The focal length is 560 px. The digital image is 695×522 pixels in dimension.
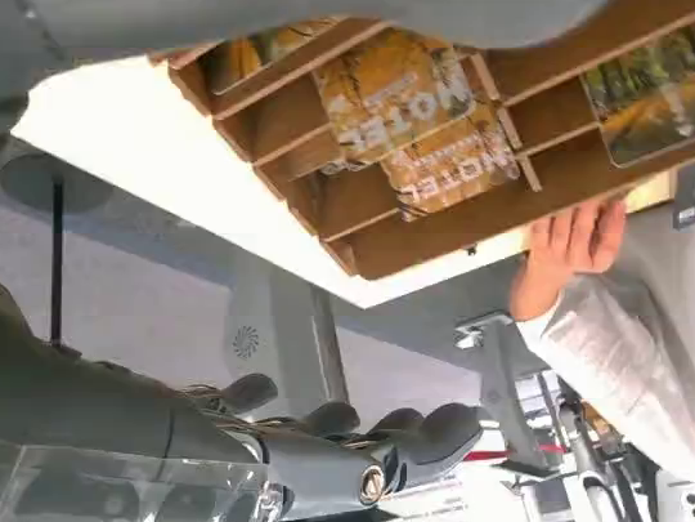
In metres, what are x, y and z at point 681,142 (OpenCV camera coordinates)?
(0.128, -0.045, 0.212)

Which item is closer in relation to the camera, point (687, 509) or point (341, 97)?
point (341, 97)

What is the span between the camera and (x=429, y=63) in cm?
21.0

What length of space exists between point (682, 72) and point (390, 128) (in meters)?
0.113

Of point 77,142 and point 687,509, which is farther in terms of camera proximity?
point 687,509

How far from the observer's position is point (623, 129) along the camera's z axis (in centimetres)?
22.0

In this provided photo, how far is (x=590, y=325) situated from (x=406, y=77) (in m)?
0.649

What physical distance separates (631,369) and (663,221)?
0.808 feet

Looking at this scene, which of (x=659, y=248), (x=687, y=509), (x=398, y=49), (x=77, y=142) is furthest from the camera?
(x=687, y=509)

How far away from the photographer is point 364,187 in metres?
0.269

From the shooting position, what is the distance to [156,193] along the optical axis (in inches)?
16.35

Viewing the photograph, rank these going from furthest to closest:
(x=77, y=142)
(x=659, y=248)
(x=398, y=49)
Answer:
1. (x=659, y=248)
2. (x=77, y=142)
3. (x=398, y=49)

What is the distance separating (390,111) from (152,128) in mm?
187

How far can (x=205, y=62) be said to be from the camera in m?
0.232

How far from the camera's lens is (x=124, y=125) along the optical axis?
0.333 m

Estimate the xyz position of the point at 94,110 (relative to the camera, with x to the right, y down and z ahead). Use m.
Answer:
(-0.142, -0.085, 0.315)

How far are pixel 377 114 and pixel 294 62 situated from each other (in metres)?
0.037

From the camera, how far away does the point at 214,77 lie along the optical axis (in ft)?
0.753

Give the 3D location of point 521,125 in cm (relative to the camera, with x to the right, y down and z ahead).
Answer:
(7.4, -5.7, 23.8)

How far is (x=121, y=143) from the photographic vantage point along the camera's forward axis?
0.351 meters

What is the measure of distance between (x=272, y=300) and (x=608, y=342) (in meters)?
1.020

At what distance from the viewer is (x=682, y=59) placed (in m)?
0.211

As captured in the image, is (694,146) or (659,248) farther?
(659,248)
